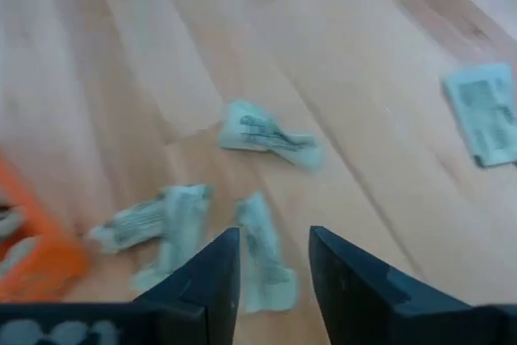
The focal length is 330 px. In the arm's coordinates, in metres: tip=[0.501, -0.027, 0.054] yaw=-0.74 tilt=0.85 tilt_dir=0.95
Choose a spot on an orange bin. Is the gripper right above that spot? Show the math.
Orange bin: pixel (40, 277)
Spot straight below the gripper: (284, 273)
Offset right in the picture ~ -0.096 m
Offset up in the picture ~ -0.006 m
Picture right, in the arm's axes = (cos(yaw), sin(yaw)) = (cos(-0.74), sin(-0.74)) = (0.738, -0.674)
Picture up, in the arm's axes = (-sin(yaw), cos(yaw)) = (0.674, 0.738)
Move = offset right * picture right + offset up * picture up = -0.096 * (0.738, -0.674) + (-0.006) * (0.674, 0.738) = (-0.075, 0.060) m
Target = tip + move = (0.501, -0.027) + (-0.075, 0.060) = (0.426, 0.033) m
Length of the move = sqrt((-0.075)**2 + 0.060**2) = 0.096 m
Lined up (within 0.02 m)? 0.096 >= 0.02, so no
